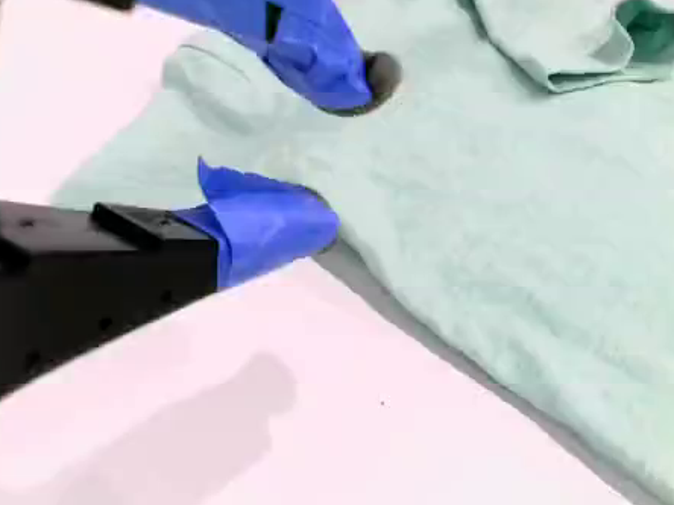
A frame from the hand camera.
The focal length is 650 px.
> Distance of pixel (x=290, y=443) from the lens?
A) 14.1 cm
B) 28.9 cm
A
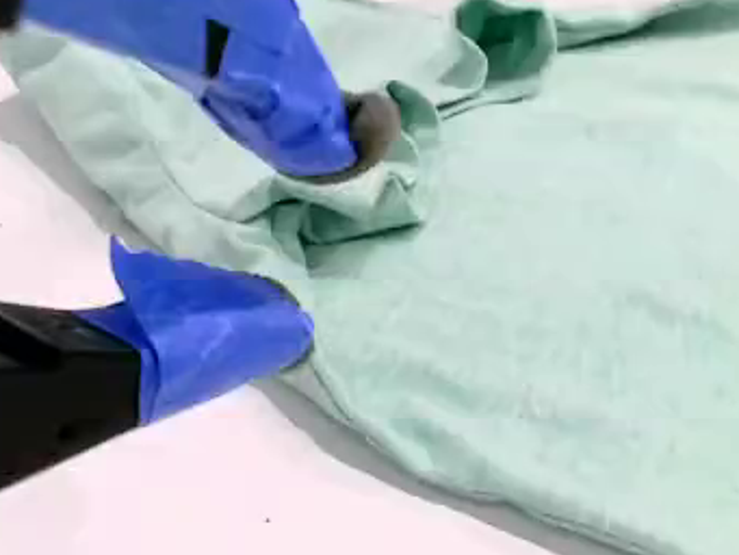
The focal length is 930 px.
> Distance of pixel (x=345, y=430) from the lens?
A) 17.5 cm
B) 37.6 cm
A
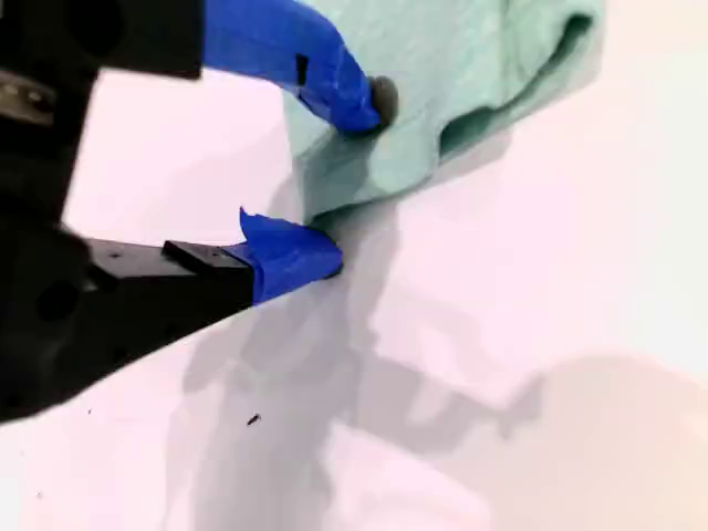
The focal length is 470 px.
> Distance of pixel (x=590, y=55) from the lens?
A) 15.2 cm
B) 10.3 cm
B
